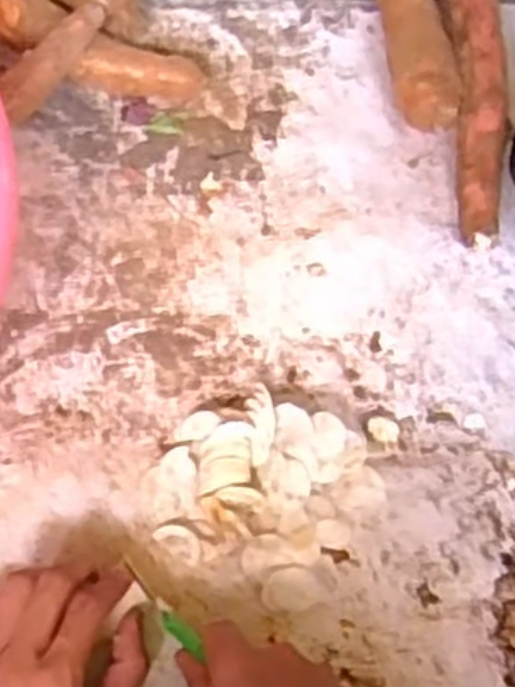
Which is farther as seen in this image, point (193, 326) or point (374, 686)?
point (193, 326)

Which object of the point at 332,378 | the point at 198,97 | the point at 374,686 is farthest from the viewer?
the point at 198,97

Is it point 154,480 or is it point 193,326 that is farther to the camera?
point 193,326

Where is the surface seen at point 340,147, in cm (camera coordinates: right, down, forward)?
(5.6, -13.3, 69.6)

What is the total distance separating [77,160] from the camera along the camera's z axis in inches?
26.11

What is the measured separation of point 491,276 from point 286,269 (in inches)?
5.33

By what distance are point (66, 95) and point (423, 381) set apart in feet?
1.015

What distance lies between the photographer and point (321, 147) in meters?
0.695

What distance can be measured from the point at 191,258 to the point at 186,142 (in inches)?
3.57

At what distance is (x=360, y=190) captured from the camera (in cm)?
68.2

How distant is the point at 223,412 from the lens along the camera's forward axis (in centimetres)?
57.9

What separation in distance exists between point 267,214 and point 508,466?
0.223m

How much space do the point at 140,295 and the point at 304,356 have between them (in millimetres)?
109

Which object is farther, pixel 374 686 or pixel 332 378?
pixel 332 378

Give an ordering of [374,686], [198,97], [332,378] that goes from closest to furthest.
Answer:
[374,686]
[332,378]
[198,97]

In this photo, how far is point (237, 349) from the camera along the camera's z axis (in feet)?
2.028

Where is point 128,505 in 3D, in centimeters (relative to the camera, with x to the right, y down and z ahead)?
(-7.4, 9.3, 55.7)

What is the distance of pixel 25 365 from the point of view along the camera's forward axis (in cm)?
59.4

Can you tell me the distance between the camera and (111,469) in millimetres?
567

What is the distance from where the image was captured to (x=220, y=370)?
61.1cm

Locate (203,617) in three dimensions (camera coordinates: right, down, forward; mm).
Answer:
(-30, 151, 537)

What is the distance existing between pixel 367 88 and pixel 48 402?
32.3 cm

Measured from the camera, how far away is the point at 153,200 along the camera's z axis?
2.156 feet
